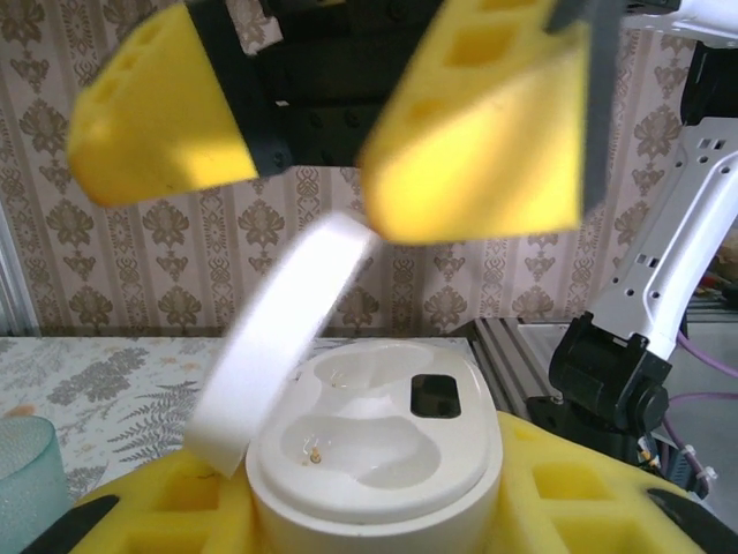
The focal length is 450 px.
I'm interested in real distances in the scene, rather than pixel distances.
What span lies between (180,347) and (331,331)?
0.227 meters

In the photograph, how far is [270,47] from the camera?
6.22 inches

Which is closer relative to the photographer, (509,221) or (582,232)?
(509,221)

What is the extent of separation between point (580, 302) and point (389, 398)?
2.367 feet

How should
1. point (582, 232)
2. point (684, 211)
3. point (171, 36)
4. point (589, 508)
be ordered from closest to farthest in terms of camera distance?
point (589, 508) → point (171, 36) → point (684, 211) → point (582, 232)

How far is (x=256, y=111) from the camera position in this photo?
160 millimetres

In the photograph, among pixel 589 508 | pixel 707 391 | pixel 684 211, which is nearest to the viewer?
pixel 589 508

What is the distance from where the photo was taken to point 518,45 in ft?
0.216

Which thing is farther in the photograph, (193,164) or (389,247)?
(389,247)

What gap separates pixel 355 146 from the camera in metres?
0.158

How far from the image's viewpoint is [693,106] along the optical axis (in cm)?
36.8

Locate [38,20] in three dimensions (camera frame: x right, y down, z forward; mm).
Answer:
(-418, -321, 557)

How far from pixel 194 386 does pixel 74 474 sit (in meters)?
0.156

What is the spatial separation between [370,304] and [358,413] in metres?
0.634

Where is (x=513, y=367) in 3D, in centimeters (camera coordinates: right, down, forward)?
(18.8, 12.0, 59.9)

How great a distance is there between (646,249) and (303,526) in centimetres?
38.7

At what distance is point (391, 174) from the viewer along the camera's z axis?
6.4cm

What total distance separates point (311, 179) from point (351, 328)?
9.61 inches

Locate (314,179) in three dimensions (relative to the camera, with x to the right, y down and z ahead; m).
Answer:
(-0.083, -0.139, 0.636)

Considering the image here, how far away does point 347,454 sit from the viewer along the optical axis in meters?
0.073

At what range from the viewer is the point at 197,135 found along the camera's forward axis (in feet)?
0.464

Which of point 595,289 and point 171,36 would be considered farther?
point 595,289

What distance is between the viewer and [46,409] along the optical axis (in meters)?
0.511
